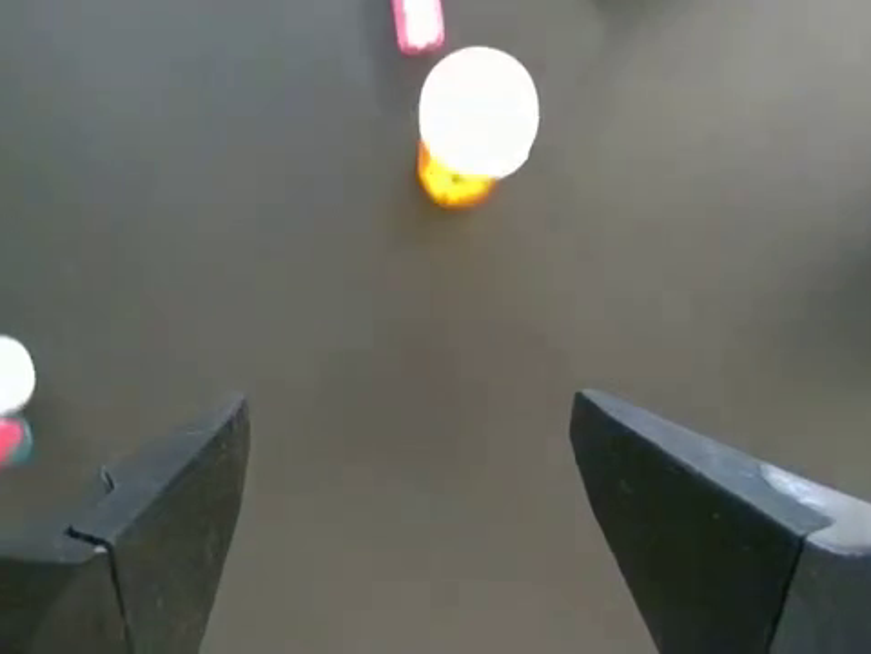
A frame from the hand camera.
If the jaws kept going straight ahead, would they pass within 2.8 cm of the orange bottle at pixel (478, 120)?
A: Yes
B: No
B
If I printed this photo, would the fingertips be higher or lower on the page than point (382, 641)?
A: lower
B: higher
B
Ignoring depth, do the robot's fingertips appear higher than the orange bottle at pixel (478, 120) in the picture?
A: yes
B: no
B
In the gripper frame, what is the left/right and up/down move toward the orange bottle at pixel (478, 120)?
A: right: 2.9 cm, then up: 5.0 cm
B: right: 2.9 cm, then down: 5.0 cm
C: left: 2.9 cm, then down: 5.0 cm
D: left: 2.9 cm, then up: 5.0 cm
A
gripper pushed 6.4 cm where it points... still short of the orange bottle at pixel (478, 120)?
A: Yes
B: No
A
